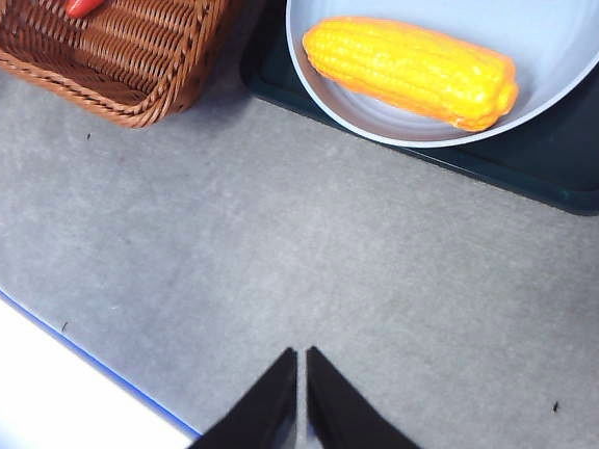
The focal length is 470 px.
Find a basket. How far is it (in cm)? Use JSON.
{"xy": [132, 61], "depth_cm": 37.7}
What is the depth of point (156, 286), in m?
0.351
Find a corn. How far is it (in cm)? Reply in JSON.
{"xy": [423, 72], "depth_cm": 25.9}
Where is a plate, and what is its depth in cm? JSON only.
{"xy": [555, 41], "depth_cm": 27.4}
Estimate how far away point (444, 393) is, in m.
0.274
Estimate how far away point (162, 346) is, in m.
0.341
